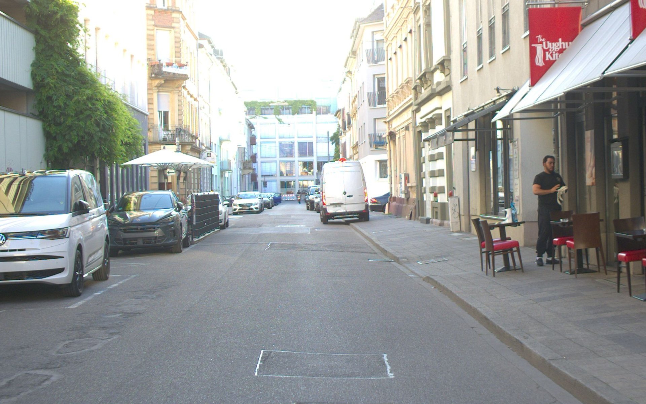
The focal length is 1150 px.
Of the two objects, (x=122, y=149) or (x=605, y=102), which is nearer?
(x=605, y=102)

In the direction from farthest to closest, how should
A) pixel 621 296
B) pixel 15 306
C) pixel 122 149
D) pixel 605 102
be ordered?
1. pixel 122 149
2. pixel 605 102
3. pixel 15 306
4. pixel 621 296

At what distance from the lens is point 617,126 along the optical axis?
17056 mm

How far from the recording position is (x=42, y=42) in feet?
105

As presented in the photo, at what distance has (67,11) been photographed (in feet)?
106

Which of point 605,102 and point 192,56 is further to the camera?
point 192,56

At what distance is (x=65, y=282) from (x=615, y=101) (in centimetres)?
836

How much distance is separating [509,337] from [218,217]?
87.8ft

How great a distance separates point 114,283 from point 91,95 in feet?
47.1

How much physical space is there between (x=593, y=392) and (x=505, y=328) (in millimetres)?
3778

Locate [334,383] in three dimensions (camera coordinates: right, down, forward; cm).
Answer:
(11, 148, 923)

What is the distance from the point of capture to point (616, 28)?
50.3 ft

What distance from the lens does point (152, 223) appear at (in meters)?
27.7

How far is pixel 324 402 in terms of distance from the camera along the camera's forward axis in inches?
328

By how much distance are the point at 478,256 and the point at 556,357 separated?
13266 mm

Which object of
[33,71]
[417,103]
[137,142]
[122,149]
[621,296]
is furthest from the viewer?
[417,103]

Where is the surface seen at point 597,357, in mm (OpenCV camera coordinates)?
(2330, 1332, 9717)

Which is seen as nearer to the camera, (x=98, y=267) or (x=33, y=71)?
(x=98, y=267)

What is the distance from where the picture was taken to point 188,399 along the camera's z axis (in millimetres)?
8432

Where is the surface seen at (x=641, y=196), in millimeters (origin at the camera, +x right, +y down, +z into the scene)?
(4264, -24, 15322)

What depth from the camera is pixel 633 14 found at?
1469 cm

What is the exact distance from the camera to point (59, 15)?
32.6 m

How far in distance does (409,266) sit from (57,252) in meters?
9.26
